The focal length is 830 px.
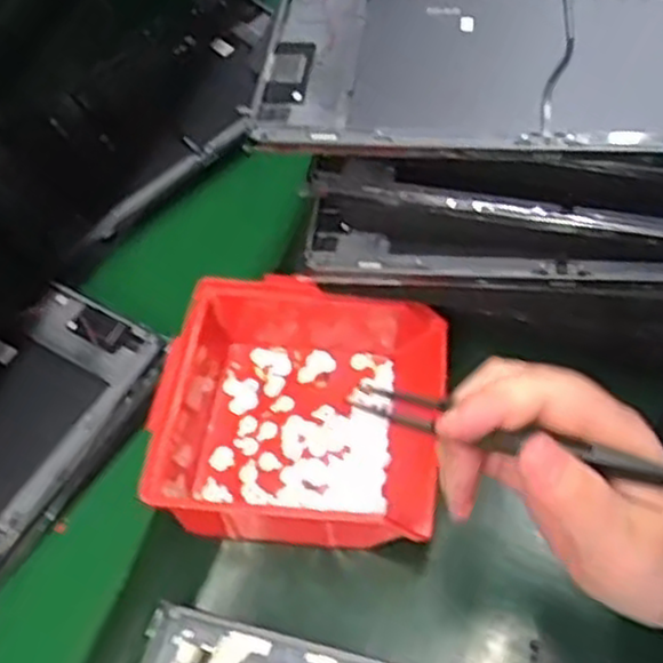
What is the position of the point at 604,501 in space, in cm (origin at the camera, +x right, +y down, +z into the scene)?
(9.1, 5.6, 27.7)

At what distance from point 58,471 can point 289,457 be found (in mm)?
120

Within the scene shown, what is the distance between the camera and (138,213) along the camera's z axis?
1.819 feet

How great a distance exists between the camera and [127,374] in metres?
0.49

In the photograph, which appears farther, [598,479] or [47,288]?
[47,288]

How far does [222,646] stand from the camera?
0.40 metres

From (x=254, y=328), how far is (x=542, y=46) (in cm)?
23.4

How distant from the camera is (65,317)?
519mm

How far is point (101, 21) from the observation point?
722 millimetres

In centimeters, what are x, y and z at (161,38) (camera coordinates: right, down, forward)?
(-13.0, -22.7, 63.8)

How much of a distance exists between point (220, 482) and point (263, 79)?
215 millimetres

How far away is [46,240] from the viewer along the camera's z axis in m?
0.56

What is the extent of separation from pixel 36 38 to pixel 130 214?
0.750ft

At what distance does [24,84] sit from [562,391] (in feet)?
1.70

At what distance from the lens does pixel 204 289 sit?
45.2 cm

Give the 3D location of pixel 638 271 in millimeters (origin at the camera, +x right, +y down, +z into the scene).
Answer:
(145, -28, 380)

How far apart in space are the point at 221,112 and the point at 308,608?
1.124 ft

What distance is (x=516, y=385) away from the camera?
28.0 cm

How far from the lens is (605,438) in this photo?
0.28 metres
